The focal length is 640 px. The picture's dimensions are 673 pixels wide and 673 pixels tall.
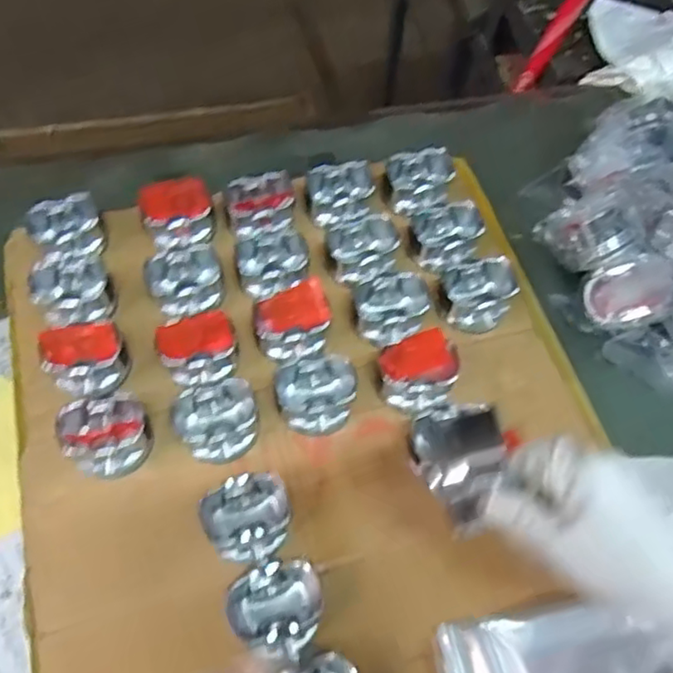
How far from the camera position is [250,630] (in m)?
0.460

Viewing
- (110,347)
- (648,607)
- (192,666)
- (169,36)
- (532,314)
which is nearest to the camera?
(648,607)

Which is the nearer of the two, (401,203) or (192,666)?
(192,666)

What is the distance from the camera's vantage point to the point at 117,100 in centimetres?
214.0

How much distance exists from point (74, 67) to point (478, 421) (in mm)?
2112

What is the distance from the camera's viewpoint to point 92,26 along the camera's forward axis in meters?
2.059

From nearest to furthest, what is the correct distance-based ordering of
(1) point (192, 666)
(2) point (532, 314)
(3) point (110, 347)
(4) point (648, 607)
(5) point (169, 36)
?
(4) point (648, 607) < (1) point (192, 666) < (3) point (110, 347) < (2) point (532, 314) < (5) point (169, 36)

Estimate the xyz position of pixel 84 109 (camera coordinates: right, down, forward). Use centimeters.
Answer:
(-81.1, -72.1, 209.5)

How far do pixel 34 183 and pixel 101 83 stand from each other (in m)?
1.597

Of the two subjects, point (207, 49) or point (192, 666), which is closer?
point (192, 666)

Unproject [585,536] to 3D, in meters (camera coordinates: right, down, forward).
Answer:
(0.129, 0.104, 0.327)

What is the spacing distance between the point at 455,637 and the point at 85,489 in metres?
0.324

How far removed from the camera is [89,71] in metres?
2.089

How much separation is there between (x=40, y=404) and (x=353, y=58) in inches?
72.85

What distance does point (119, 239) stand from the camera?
25.44 inches

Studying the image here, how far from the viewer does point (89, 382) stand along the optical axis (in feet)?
1.805

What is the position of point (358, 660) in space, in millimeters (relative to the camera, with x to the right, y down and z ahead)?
(17, 249, 470)

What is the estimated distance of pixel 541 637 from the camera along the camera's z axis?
1.531 feet

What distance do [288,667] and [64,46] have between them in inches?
83.51

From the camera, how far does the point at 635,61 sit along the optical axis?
812 mm

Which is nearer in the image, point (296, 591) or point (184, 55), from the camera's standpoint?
point (296, 591)

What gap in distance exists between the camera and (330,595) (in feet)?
1.640

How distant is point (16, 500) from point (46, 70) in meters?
1.893
